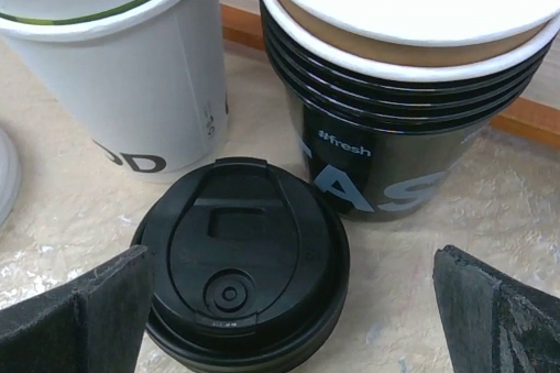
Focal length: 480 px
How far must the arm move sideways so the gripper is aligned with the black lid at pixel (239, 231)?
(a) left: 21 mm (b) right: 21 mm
a
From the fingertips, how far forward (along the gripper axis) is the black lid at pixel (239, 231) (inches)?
1.0 in.
